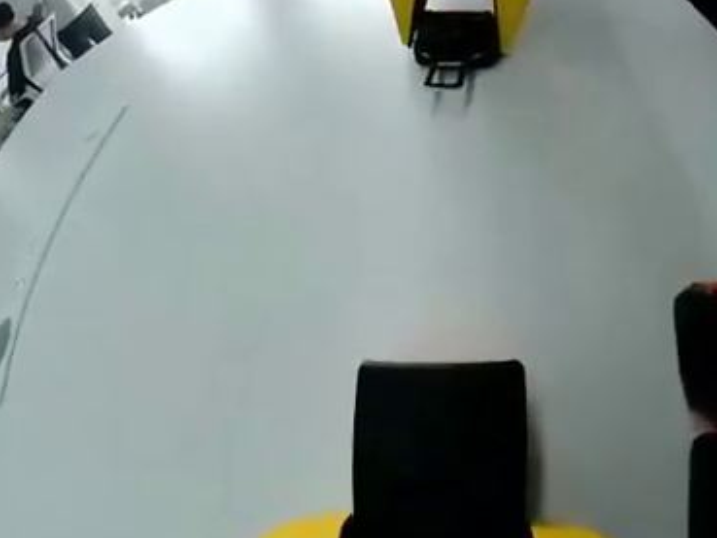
Relative to point [679, 439], point [428, 51] is further back by 12.2 cm.
From the viewpoint of this photo, point [684, 148] is 15.9 cm away.
The distance between the lens and point [309, 416] is 14.2 cm.
